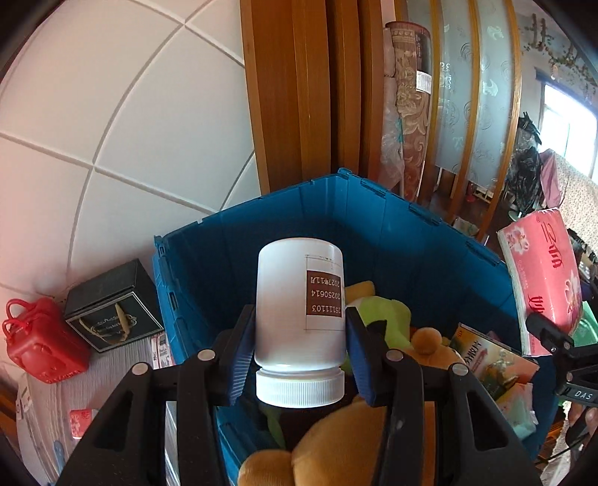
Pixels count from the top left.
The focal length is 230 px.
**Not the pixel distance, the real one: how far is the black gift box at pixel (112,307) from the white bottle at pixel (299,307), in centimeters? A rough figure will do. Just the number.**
53

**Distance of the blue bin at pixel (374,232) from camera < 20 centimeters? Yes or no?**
no

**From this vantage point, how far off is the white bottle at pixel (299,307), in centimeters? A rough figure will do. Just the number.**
10

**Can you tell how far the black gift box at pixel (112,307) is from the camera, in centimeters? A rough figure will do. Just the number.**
39

